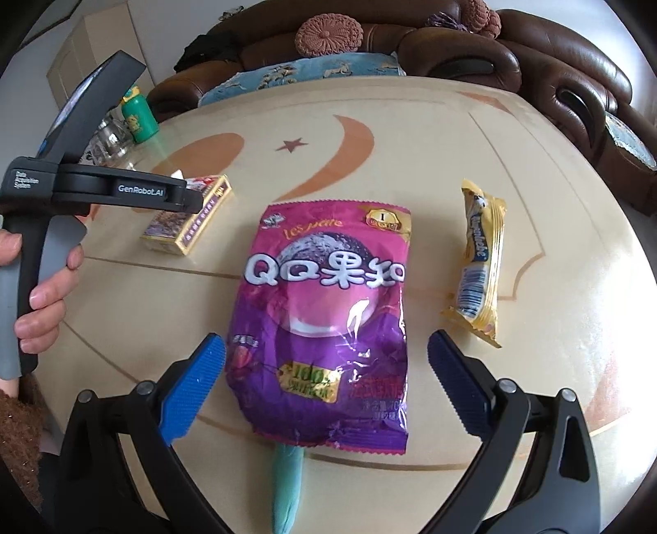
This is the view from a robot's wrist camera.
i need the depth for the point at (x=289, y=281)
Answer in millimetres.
135 millimetres
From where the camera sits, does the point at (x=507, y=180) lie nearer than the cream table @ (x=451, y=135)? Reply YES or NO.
YES
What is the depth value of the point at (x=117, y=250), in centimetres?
23.0 centimetres
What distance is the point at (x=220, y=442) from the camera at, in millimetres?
108 millimetres
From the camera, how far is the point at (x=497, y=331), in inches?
4.4 inches
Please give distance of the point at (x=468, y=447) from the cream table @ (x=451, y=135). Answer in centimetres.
31.2 centimetres
